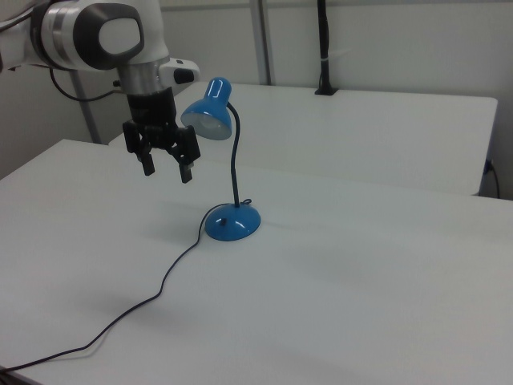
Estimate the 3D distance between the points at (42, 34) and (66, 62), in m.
0.048
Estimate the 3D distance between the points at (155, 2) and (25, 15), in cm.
18.6
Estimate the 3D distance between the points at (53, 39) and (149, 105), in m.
0.172
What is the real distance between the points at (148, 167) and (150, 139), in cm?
7.0
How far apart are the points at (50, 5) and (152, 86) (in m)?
0.180
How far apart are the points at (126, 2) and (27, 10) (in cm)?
15.0
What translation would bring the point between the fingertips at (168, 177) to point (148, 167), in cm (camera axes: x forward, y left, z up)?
1.1, 3.9, 2.0
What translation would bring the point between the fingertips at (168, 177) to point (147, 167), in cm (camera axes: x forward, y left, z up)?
0.9, 4.0, 2.0
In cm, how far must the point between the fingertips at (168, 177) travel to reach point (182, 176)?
4.8
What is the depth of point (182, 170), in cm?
84.6
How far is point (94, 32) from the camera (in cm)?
65.2
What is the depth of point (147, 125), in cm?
80.4
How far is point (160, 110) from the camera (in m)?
0.797
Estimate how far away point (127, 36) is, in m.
0.687
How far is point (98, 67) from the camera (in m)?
0.684
